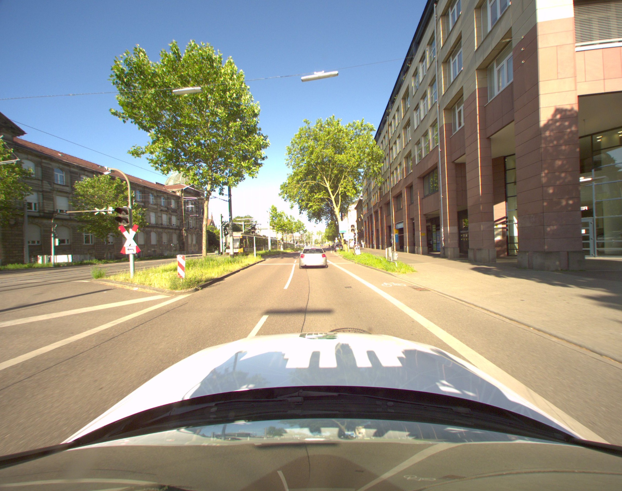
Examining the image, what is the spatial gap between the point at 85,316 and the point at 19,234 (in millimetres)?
40185

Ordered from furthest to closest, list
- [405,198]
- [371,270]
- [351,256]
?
1. [405,198]
2. [351,256]
3. [371,270]

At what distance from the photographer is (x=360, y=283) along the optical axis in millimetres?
9178

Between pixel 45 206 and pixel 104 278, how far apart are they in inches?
1480

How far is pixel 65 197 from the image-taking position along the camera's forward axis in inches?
1406

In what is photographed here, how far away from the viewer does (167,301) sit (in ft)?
21.4

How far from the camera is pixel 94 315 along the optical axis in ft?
17.3

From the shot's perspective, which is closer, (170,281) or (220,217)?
(170,281)

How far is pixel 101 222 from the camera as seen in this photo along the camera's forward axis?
34143 millimetres

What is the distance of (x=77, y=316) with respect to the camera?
5249mm

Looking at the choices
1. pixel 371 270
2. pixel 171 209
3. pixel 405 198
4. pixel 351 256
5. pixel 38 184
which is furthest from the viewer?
pixel 171 209

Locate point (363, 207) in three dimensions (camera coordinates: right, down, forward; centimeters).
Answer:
(1280, -953, 6154)

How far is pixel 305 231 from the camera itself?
250ft

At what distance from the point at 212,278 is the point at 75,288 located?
15.6ft

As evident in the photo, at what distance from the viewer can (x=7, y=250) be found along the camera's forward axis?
1109 inches

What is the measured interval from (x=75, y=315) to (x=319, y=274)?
8630mm

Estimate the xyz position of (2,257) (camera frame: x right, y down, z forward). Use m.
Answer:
(-37.44, 1.59, 27.84)

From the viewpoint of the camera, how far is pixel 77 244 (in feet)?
121

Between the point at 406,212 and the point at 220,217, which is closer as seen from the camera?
the point at 406,212

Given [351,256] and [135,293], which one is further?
[351,256]

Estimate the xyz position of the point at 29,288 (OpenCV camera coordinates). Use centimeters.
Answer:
(-1066, 164, 866)

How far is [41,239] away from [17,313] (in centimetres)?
4145

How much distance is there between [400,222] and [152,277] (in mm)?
28190
